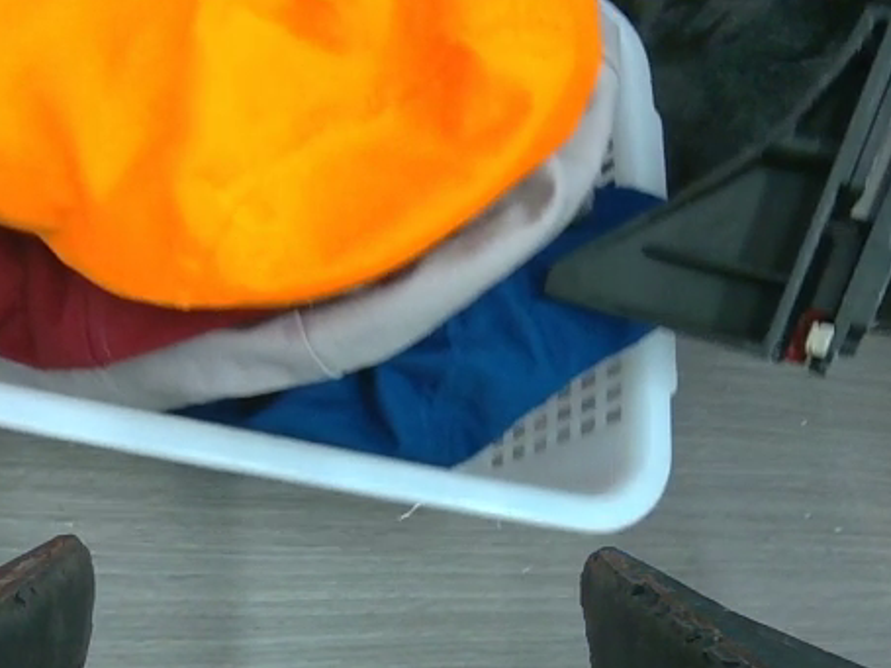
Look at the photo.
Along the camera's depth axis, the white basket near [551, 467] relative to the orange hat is farther.
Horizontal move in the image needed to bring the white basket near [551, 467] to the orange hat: left.
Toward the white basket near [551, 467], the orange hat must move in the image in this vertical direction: down.
